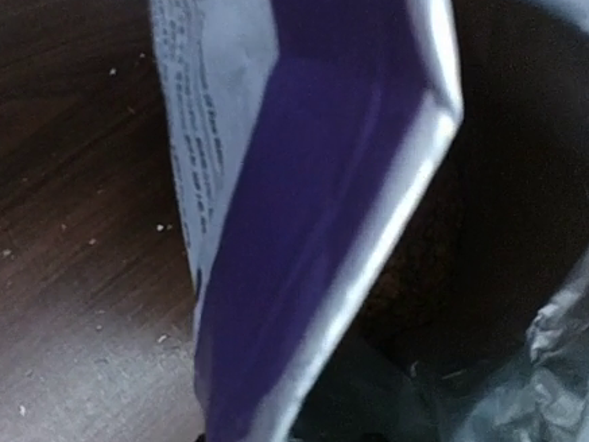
how much farther the spot at (90,78) is than the spot at (14,105): 3.0 cm
dist the spot at (90,78) to the spot at (99,62): 1.1 cm
the spot at (92,41) to the spot at (162,173) straight line: 8.5 cm
dist the spot at (150,302) to the spot at (70,368): 5.6 cm
sensor-to-spot at (70,368) distance: 19.8 cm
